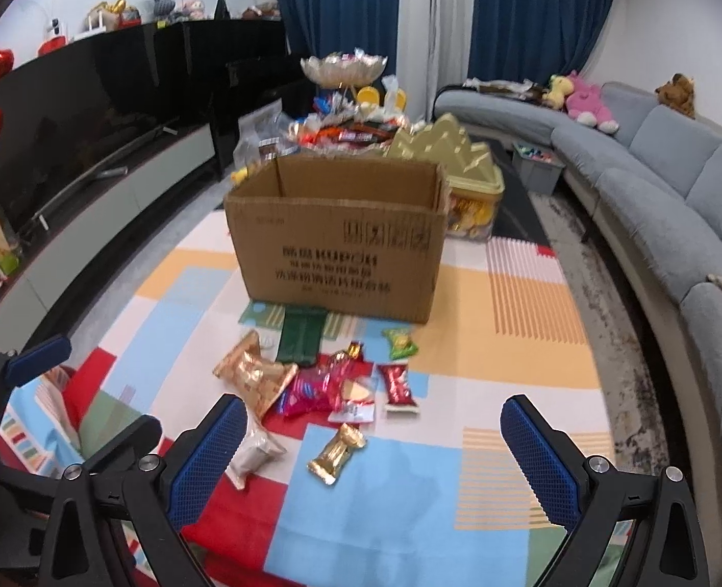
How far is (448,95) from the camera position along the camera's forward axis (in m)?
1.662

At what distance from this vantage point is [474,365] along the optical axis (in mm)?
325

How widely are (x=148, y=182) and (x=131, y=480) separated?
5.125 feet

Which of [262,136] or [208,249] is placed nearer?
[208,249]

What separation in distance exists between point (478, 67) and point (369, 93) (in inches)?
58.85

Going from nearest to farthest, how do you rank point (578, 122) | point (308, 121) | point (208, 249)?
1. point (208, 249)
2. point (308, 121)
3. point (578, 122)

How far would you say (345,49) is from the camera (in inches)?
77.92

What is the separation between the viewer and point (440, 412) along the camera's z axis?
0.288 m

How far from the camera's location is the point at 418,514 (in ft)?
0.709

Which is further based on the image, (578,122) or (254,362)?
(578,122)

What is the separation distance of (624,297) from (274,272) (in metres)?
1.269

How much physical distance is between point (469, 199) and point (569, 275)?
85.5 cm

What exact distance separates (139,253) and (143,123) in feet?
2.534

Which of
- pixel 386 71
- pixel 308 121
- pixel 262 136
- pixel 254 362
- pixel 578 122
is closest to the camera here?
pixel 254 362

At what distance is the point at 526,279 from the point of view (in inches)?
16.73

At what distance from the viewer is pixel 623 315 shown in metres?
0.856

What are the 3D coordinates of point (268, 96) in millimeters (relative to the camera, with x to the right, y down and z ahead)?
(-609, -1275, 1689)

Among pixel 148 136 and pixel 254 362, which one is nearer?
pixel 254 362

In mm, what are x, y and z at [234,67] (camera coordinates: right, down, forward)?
(-715, -1254, 1311)

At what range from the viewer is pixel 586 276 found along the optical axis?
3.305 ft

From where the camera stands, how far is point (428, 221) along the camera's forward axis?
26.8 centimetres

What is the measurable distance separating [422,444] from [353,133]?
21.40 inches

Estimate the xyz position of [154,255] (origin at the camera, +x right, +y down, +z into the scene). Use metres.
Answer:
(-0.940, -0.176, 1.205)
